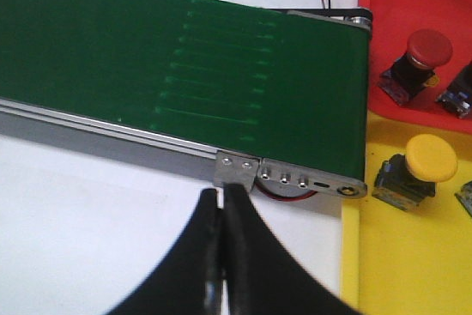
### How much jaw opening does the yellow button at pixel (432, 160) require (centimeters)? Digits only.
3.6

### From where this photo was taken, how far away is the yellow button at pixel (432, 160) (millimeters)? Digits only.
310

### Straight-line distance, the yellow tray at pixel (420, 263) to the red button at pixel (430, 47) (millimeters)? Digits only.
179

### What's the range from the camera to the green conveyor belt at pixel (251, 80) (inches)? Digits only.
13.7

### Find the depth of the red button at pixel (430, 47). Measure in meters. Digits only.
0.362

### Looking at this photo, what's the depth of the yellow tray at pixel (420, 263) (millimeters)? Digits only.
346

